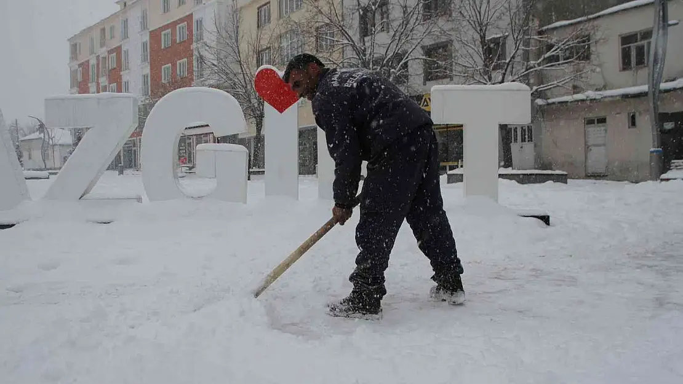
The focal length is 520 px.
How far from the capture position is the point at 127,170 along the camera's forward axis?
126 ft

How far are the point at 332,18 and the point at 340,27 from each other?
1.02 m

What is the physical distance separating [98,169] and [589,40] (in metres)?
18.9

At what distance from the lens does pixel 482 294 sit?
3.46 meters

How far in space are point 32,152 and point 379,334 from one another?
241 feet

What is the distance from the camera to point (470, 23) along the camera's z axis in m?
18.6

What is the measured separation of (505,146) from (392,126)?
17253mm

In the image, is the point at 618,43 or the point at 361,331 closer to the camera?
the point at 361,331

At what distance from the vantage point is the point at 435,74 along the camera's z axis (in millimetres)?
21641

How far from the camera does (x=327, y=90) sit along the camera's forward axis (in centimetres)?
296

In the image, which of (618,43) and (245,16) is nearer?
(618,43)

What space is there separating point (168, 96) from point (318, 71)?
167 inches

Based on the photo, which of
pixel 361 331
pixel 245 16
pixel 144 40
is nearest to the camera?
pixel 361 331

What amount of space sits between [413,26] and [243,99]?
8.12m

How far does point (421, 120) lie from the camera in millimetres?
3021

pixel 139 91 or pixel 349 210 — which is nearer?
pixel 349 210

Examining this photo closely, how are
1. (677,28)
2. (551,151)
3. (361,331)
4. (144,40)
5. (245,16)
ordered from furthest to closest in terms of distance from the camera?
(144,40)
(245,16)
(551,151)
(677,28)
(361,331)

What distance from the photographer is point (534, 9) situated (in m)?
19.7

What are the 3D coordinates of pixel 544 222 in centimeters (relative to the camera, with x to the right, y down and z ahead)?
(240, 36, 615)

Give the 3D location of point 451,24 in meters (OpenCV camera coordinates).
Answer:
(4.40, -6.73, 20.91)

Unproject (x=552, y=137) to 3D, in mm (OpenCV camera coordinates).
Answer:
(8522, -2183, 21047)

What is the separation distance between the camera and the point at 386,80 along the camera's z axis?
124 inches

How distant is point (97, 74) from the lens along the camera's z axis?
152ft
